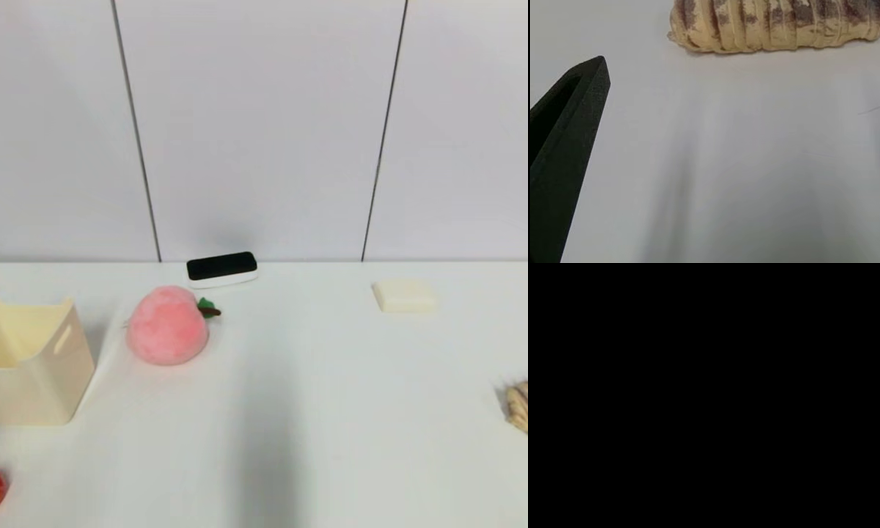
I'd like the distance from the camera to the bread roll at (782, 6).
0.297 meters

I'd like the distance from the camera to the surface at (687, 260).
0.223 meters

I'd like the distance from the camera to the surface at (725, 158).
0.264 meters

